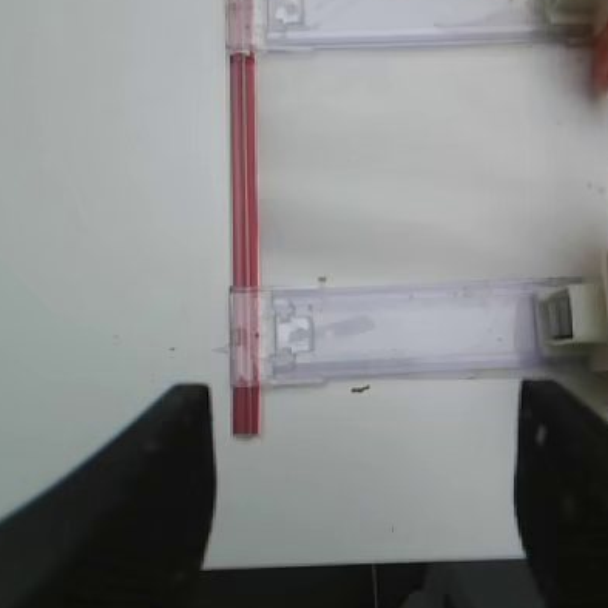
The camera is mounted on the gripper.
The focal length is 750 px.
How much do the fingers need to go left or right to get in line with the red strip seen at (252,270)? Use centimeters.
left 4.3cm

what's the forward distance to the red strip seen at (252,270) from the fingertips along the tool axis
Use centimeters.
around 17.9cm

